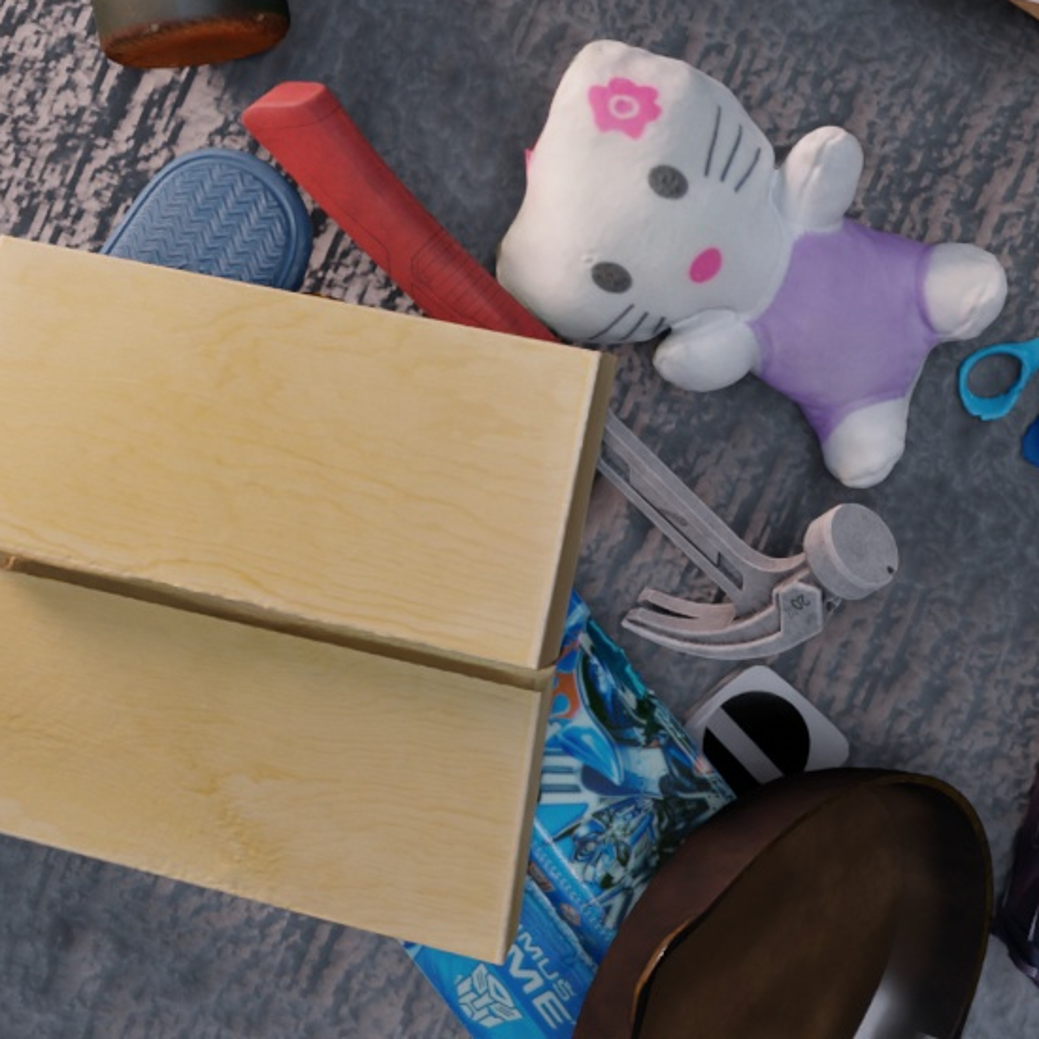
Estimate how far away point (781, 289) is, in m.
0.700
